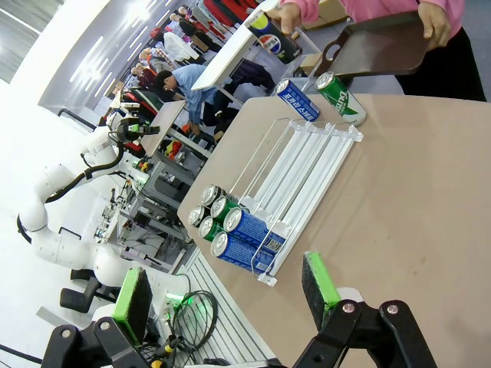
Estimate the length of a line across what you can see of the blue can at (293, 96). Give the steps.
Physical size ≈ 13.7 cm
Edges: (279, 83), (317, 118)
Size in pixels = sqrt((317 - 279)^2 + (118 - 83)^2) = 52 px
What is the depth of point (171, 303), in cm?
100.3
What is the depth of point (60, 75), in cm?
360.5
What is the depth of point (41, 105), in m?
3.600
